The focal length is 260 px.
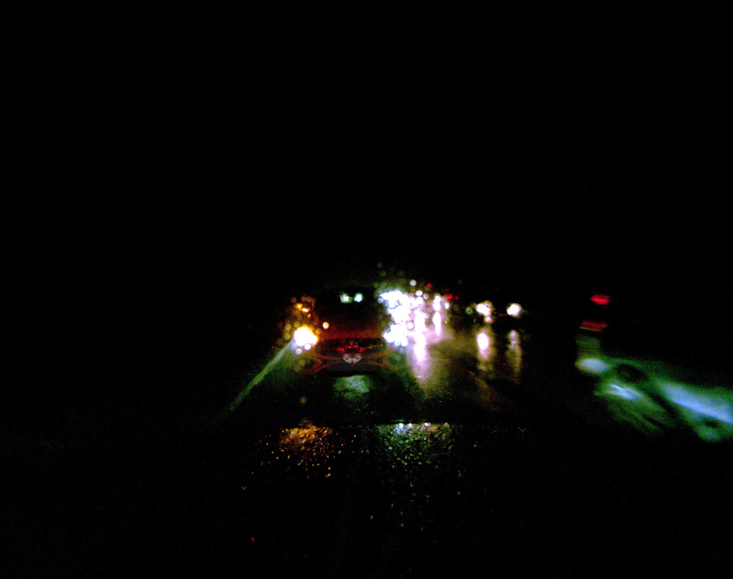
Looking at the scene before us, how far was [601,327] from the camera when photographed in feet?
8.84

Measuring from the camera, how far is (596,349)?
8.82ft

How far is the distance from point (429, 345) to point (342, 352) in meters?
4.09

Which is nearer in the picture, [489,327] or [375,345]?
[375,345]

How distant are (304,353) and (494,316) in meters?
9.11

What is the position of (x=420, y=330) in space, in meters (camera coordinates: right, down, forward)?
(1.67, 1.21, 8.16)

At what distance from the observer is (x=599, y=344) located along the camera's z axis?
267cm

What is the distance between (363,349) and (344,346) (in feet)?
0.97

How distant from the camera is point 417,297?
21.3 meters

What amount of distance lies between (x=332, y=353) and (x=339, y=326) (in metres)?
0.71

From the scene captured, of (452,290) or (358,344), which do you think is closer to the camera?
(358,344)

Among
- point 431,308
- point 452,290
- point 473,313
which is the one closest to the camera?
point 473,313

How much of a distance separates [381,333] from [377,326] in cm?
33

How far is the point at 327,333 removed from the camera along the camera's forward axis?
4083 mm

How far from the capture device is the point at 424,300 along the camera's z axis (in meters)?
20.7

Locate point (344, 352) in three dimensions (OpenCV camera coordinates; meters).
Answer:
(-0.34, 0.88, 3.77)

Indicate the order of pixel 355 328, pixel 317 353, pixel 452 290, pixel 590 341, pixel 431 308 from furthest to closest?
pixel 452 290, pixel 431 308, pixel 355 328, pixel 317 353, pixel 590 341

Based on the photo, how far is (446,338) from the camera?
7575mm

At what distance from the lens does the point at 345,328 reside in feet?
14.1

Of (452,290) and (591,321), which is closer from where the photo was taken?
(591,321)

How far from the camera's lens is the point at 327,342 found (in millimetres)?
3850

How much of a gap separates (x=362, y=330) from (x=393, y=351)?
60 cm

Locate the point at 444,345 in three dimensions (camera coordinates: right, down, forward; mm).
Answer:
(2254, 1566, 7551)
